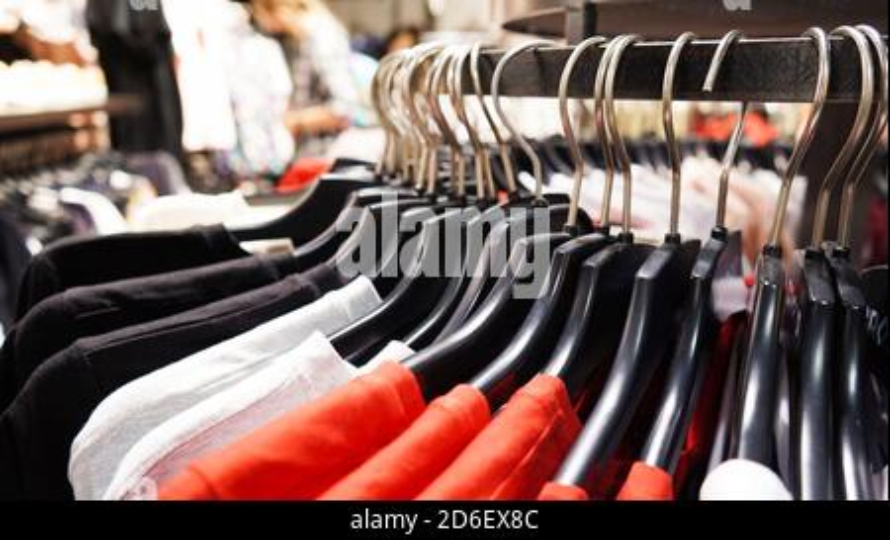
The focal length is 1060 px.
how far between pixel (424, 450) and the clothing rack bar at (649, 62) 0.277 meters
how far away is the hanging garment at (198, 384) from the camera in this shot 0.558 meters
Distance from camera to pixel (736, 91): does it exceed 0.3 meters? Yes
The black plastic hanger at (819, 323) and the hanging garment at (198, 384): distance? 0.334 meters
